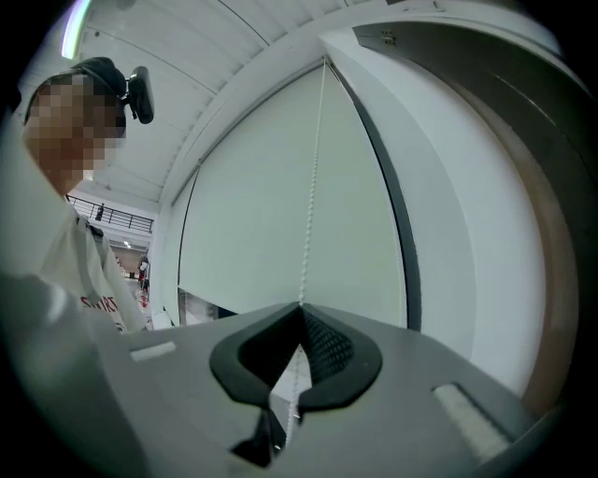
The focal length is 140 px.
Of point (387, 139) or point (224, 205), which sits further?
point (224, 205)

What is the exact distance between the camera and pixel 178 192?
6.069ft

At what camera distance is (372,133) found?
0.35 meters

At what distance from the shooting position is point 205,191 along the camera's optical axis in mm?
982

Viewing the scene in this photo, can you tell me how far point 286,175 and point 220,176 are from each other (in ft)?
2.11

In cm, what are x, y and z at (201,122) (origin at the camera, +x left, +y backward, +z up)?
(103.1, -100.2, 115.1)

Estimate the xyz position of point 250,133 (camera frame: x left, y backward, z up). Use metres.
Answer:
(0.343, -0.768, 0.677)

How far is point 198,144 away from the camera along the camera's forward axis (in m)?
1.17

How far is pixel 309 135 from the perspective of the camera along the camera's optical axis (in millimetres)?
478

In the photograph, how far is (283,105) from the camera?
0.65 meters

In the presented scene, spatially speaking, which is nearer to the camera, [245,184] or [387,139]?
[387,139]

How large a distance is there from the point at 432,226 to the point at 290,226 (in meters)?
0.38

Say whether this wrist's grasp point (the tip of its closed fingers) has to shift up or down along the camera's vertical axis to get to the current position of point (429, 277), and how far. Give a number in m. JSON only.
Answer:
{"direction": "down", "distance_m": 0.034}

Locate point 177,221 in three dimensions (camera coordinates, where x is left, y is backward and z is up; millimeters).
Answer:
(1663, -1484, 193)

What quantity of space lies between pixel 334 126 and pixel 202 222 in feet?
3.24

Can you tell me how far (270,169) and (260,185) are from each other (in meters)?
0.08

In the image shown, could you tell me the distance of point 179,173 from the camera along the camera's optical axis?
4.995ft

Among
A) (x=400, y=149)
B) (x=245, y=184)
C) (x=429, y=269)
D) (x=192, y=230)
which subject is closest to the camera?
(x=429, y=269)

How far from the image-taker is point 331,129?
434 millimetres

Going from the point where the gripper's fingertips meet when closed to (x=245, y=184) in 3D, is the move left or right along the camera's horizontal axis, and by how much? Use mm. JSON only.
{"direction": "left", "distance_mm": 278}

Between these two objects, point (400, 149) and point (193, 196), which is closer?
point (400, 149)

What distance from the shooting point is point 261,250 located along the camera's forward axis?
493mm

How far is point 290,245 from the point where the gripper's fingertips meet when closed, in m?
0.33

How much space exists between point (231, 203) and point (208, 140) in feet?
3.64

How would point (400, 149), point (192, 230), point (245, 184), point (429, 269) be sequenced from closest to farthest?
point (429, 269) → point (400, 149) → point (245, 184) → point (192, 230)

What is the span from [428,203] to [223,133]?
5.197ft

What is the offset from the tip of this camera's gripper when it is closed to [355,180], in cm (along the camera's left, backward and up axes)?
(-15.0, -25.2, 20.6)
